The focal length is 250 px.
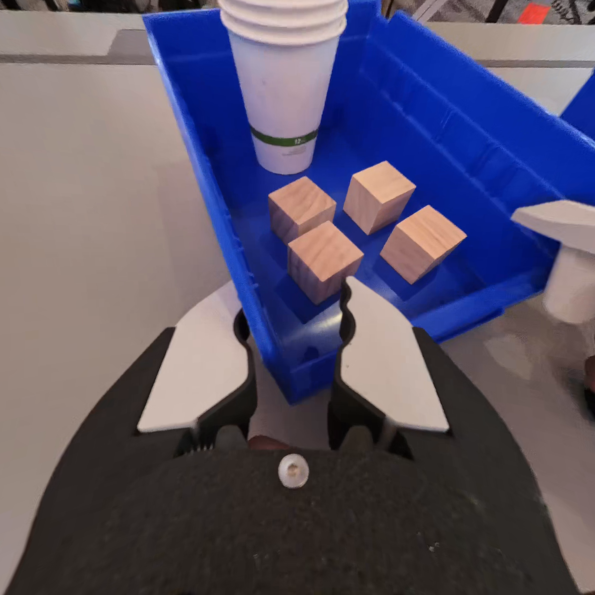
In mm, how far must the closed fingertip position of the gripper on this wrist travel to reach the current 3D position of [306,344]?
59

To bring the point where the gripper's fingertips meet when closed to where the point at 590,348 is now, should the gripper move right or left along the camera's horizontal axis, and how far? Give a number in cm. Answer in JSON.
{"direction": "right", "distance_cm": 23.0}

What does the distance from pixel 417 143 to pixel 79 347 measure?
32.3 centimetres

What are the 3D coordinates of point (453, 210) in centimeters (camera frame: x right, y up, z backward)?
(13.7, 7.6, -21.9)

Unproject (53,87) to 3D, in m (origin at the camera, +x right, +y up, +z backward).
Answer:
(-0.314, 0.270, -0.321)

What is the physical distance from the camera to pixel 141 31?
404mm

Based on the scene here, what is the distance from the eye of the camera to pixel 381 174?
21.2cm

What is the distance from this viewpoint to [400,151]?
0.25 m

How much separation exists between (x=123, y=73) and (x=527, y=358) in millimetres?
567

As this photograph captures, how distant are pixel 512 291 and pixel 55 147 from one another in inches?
17.37

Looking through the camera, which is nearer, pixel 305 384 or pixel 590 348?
pixel 305 384

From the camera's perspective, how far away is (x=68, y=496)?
0.159ft

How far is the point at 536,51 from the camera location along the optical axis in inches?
17.41

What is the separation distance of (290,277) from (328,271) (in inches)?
1.92

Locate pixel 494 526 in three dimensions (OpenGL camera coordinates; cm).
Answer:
(3.5, -4.1, -4.5)

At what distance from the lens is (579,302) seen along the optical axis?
139 mm

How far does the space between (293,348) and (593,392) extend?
0.684ft

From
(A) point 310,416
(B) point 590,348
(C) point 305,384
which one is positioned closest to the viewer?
(C) point 305,384

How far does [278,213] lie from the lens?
0.20m

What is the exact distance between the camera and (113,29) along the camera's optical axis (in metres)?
0.40

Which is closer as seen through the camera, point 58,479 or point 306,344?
point 58,479

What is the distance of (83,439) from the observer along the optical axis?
58 millimetres

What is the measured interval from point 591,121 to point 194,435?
1.762 feet

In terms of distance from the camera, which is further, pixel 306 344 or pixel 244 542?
pixel 306 344

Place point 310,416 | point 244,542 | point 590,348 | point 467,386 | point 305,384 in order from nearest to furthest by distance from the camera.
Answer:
point 244,542 → point 467,386 → point 305,384 → point 310,416 → point 590,348

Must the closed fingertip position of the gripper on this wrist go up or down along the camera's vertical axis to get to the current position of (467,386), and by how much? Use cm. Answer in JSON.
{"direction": "down", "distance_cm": 3.4}

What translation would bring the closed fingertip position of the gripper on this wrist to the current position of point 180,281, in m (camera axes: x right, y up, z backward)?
(-0.095, 0.004, -0.062)
